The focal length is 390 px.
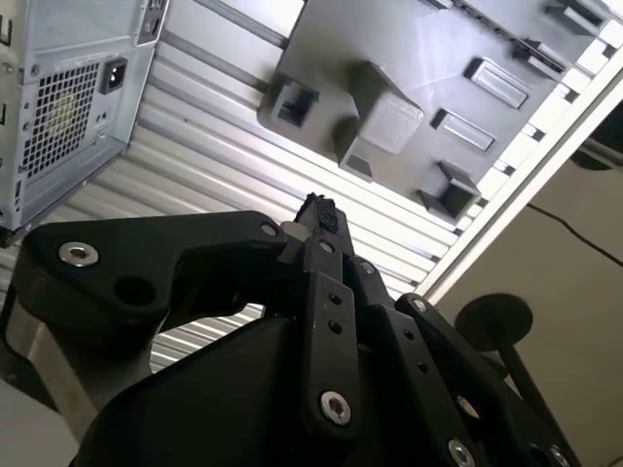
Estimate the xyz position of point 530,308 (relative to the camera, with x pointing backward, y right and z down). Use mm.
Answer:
(-1535, 882, 306)

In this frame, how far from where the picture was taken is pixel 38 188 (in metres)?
0.248

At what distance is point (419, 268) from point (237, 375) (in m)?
0.395

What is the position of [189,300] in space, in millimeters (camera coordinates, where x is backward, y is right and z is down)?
(-94, -30, 17)

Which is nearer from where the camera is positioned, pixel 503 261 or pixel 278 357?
pixel 278 357

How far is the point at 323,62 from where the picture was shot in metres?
0.318

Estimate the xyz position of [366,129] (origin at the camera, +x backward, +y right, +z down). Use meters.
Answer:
(-0.207, 0.030, -0.056)

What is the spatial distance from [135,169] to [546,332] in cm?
176.4

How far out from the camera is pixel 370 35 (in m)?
0.306

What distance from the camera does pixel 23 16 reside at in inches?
6.17

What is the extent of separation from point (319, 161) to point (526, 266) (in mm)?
1325

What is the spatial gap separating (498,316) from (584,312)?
355mm

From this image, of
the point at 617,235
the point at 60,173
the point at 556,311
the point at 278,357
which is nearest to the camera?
the point at 278,357

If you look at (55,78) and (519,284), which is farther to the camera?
(519,284)

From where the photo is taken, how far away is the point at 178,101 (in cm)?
34.0

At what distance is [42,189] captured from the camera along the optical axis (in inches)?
9.87

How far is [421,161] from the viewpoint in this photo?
361 millimetres

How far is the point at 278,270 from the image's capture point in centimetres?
11.1

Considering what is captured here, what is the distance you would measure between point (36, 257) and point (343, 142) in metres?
0.296

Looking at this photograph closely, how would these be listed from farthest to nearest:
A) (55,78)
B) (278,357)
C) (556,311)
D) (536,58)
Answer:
1. (556,311)
2. (536,58)
3. (55,78)
4. (278,357)

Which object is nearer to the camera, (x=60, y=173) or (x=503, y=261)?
(x=60, y=173)

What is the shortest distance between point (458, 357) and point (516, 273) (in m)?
1.531

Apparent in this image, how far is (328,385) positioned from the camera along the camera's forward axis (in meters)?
0.066
